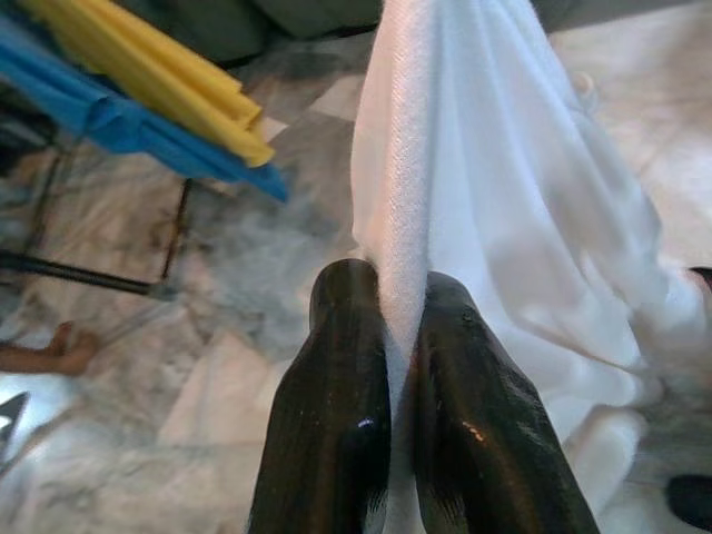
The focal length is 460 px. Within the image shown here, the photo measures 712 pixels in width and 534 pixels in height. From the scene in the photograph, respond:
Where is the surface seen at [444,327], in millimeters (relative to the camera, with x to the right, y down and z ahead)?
(13, 9, 67)

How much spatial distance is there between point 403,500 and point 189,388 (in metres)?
1.149

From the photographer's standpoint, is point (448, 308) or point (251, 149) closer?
point (448, 308)

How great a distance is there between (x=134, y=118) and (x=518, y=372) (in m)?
0.685

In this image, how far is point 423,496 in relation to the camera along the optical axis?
68mm

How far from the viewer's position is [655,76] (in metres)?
0.885

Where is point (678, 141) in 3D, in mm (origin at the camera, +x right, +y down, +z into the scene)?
(600, -234, 843)

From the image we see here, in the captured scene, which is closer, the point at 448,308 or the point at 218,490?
the point at 448,308

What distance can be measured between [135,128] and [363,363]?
2.212ft

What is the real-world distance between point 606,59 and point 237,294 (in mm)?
973

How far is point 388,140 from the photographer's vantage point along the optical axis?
0.075m

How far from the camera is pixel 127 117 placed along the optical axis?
0.598 meters

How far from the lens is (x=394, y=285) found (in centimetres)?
7.2

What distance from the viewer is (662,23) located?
2.965 ft

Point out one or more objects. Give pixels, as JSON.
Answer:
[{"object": "cloth", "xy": [501, 200]}]

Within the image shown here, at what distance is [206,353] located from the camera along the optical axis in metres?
1.115

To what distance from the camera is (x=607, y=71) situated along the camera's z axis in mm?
914

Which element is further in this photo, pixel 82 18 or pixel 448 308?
pixel 82 18
